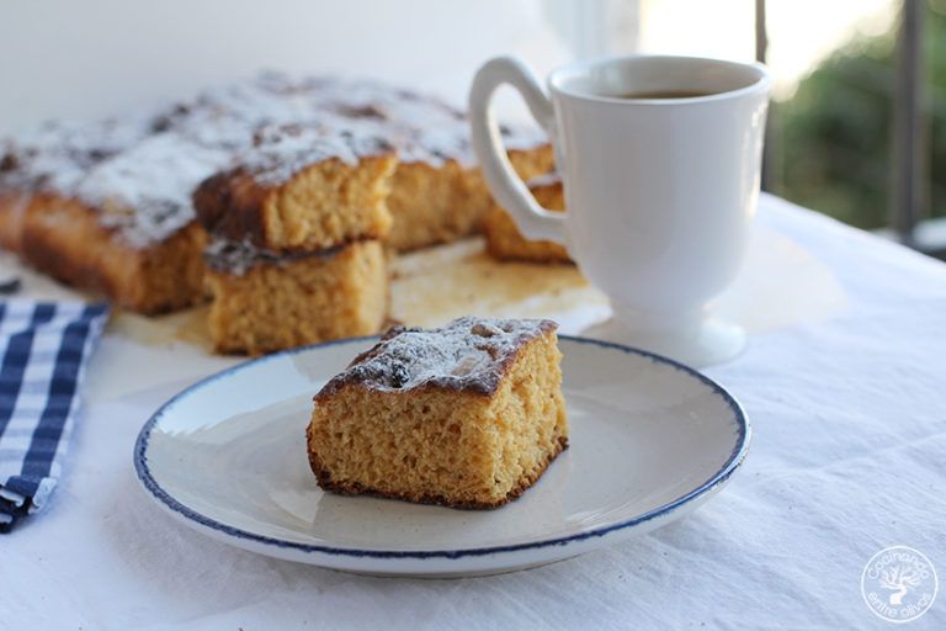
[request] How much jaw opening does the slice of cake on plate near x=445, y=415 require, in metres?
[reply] Maybe 0.057 m.
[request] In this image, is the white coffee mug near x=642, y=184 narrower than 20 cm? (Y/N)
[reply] Y
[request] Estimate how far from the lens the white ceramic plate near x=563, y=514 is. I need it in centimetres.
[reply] The camera is 56.6 cm from the white ceramic plate near x=563, y=514.
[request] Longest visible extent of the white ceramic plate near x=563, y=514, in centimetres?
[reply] I'd guess 19.2 cm.
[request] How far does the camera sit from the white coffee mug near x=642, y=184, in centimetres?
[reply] Maybe 68.3 cm.
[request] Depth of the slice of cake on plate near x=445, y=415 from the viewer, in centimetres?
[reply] Estimated at 56.5 cm.
